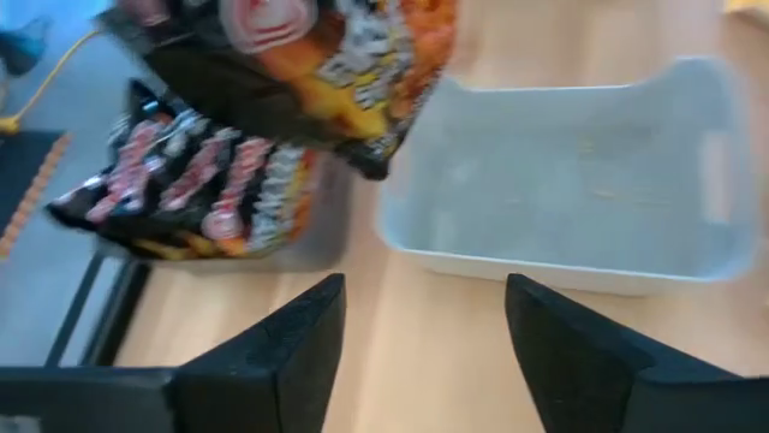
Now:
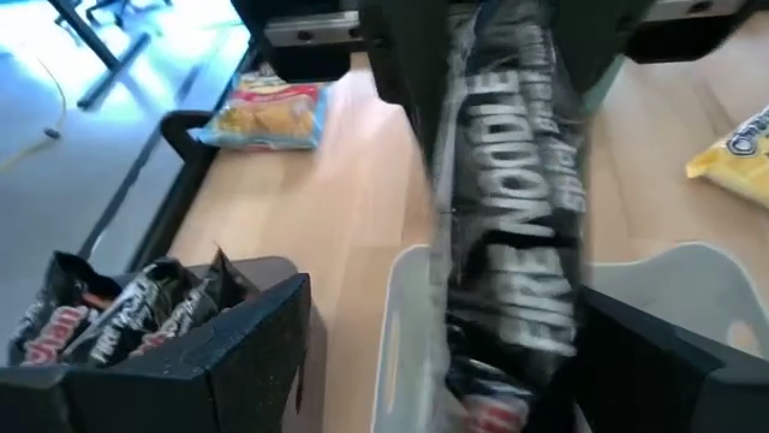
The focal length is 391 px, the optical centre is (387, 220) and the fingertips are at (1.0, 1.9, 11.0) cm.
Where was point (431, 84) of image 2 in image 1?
out of view
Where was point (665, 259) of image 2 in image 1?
[662, 77]
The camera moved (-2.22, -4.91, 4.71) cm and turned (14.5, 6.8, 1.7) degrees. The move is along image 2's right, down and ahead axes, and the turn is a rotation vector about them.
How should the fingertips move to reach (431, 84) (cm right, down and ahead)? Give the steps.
In image 1: out of view, so can't triangulate
Estimated depth ≈ 13.0 cm
Right of the camera = (x - centre x) * depth / focal length = (431 - 387) * 13.0 / 391 = 1.5 cm
Down from the camera = (y - centre y) * depth / focal length = (84 - 220) * 13.0 / 391 = -4.5 cm
Offset = (right, down, depth) - fingertips = (1.5, -4.5, 13.0) - (1.0, 1.9, 11.0) = (0.5, -6.4, 2.0) cm
Between the fingers? no
